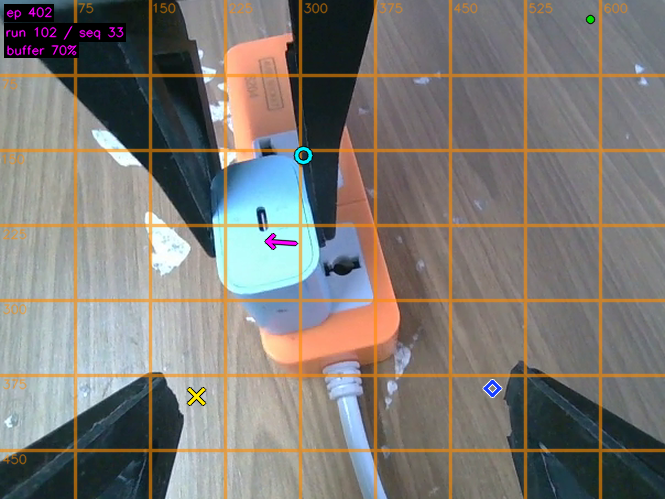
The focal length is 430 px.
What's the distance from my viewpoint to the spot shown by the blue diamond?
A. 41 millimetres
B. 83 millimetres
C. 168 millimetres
C
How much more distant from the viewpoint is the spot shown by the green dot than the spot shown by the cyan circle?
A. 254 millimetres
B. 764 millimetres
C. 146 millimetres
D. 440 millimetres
C
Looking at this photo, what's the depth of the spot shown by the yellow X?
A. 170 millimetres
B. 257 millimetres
A
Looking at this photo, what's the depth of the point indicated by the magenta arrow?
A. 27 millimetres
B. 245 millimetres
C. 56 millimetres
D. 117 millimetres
D
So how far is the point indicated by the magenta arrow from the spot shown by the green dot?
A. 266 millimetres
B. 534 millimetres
A
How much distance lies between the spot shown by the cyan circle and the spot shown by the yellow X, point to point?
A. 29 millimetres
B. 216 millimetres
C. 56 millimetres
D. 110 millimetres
D
